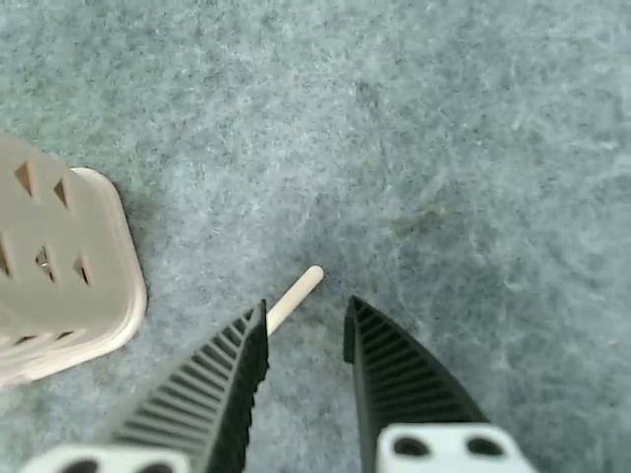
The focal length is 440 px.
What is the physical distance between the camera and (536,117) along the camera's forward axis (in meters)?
0.147

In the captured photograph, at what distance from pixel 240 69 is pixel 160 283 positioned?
8.4 cm

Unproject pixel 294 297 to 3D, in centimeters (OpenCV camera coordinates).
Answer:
(-0.7, 1.9, 14.9)

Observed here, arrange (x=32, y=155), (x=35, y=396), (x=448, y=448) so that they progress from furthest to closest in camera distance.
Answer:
(x=35, y=396) → (x=32, y=155) → (x=448, y=448)

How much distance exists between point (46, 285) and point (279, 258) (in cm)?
7.0

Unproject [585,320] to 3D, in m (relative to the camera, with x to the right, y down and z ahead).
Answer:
(0.085, 0.025, 0.139)

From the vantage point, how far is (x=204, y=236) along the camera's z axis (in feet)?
0.526

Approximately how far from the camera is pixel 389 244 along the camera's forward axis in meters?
0.151

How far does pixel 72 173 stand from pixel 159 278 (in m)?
0.045

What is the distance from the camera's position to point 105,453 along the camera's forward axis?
0.071 m

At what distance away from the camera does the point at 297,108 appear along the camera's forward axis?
0.530ft

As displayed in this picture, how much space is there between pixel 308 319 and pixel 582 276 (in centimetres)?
8.8

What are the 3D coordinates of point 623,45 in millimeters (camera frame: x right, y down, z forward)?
(100, -63, 144)

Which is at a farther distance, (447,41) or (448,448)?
(447,41)

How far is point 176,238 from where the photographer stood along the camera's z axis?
0.162 metres

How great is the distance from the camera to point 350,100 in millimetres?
159

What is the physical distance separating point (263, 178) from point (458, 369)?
9.2cm

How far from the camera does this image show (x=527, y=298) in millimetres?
143

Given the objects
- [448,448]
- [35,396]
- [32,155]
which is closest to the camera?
[448,448]

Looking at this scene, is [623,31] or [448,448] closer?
[448,448]

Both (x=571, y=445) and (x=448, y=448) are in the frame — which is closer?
(x=448, y=448)

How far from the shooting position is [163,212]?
0.539 feet

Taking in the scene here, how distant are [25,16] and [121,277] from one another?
12.2cm
